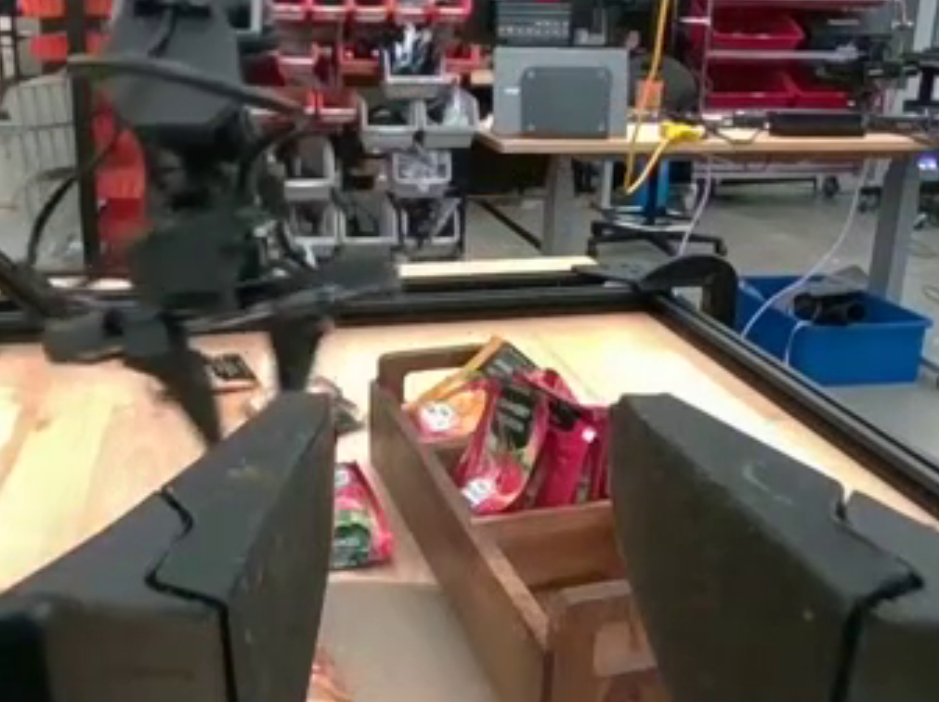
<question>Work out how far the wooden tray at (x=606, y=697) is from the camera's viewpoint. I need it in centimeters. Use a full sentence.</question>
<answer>From the look of it, the wooden tray is 32.2 centimeters from the camera.</answer>
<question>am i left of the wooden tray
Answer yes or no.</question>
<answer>Yes</answer>
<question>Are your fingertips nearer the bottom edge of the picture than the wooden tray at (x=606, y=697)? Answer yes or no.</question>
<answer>No.</answer>
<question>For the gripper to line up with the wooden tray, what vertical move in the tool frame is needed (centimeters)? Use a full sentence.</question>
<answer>Measured in the wrist cam image, the wooden tray's vertical distance from the end effector's aim line is 20.6 centimeters down.</answer>
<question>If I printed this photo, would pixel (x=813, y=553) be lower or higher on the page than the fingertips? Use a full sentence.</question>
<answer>Pixel (x=813, y=553) is lower in the photo.</answer>
